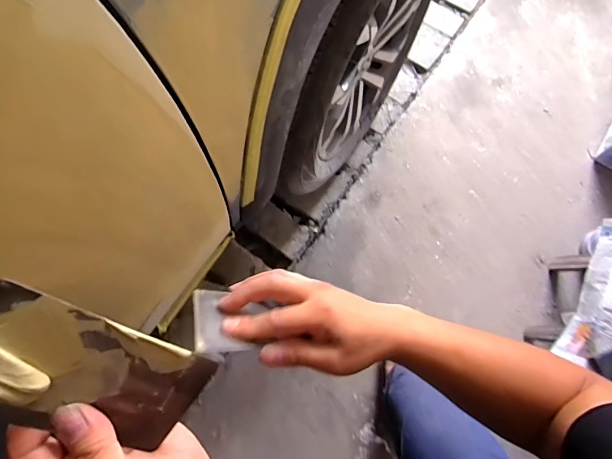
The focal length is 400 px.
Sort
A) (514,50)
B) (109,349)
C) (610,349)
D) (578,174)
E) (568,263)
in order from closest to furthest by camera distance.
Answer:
(109,349), (610,349), (568,263), (578,174), (514,50)

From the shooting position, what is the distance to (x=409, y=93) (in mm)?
1360

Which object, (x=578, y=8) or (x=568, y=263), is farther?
(x=578, y=8)

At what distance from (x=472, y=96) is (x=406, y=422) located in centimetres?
113.3

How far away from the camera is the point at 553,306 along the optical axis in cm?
113.9

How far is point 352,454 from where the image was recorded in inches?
41.02

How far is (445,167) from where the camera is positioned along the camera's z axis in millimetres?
1245

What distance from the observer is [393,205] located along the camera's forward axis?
3.968ft

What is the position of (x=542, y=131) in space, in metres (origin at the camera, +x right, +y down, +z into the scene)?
(0.779, -0.322, 1.273)

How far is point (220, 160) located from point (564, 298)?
1118 mm

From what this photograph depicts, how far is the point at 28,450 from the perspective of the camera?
0.22 meters

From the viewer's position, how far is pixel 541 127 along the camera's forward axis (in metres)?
1.27

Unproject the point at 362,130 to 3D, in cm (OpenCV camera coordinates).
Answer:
(18.0, -31.5, 125.2)

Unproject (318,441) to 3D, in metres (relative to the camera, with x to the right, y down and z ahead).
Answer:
(0.036, 0.564, 1.058)

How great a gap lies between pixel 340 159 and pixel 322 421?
73.6 cm

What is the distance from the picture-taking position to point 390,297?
1.15 metres

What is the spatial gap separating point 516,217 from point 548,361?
96.7 cm

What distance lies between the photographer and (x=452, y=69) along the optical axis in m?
1.36

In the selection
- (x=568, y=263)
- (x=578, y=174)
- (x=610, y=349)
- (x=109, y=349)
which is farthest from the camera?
(x=578, y=174)

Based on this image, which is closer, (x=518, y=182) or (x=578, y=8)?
(x=518, y=182)

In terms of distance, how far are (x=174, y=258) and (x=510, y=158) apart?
3.715 ft

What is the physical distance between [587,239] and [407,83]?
0.77m
